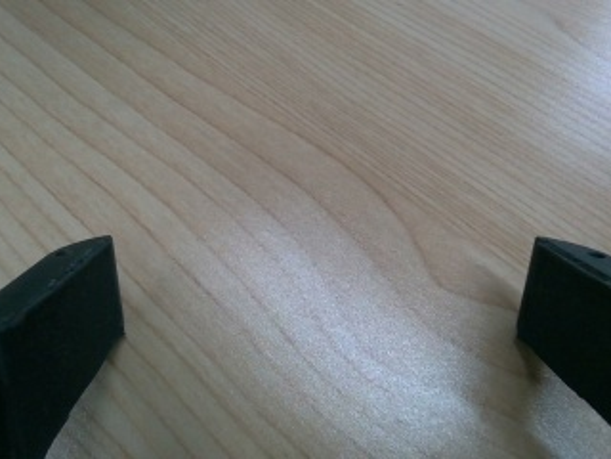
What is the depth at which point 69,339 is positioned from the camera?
6.5 centimetres

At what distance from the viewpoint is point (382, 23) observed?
0.475 feet

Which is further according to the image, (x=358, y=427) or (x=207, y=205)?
(x=207, y=205)

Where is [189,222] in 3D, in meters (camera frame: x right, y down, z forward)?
(-0.031, -0.002, 0.108)

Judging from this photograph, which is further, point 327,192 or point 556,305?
point 327,192

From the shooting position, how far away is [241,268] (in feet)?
0.34

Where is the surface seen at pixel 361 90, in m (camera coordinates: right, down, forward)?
(0.017, -0.043, 0.131)

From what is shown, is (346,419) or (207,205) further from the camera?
(207,205)

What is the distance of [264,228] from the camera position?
0.11m

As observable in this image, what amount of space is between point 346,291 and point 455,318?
0.03 meters

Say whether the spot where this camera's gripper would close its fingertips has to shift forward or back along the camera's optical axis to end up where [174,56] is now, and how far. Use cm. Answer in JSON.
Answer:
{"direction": "forward", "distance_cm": 2.1}

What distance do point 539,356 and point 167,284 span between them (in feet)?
0.28

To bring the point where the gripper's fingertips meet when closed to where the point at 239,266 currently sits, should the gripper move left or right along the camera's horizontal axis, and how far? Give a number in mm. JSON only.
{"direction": "left", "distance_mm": 19}

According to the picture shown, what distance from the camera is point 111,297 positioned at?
7.9 cm

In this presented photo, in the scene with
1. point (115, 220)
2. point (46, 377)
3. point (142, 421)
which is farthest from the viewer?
point (115, 220)

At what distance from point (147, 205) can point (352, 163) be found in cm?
5.8

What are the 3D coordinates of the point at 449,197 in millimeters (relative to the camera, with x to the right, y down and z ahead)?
(39, -9, 115)

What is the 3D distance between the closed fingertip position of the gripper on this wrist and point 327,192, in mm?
17

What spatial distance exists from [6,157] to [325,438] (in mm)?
114

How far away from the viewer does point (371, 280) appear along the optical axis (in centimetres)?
10.4

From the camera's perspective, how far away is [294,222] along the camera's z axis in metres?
0.11

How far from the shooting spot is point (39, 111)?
0.12 metres

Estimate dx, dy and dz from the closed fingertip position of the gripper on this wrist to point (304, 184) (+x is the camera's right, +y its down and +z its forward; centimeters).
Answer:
(-0.3, -1.9, 0.2)

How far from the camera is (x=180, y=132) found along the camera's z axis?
0.12 m

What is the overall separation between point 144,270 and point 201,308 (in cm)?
1.8

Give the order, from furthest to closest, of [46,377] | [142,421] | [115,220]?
[115,220], [142,421], [46,377]

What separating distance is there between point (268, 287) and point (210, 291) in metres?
0.01
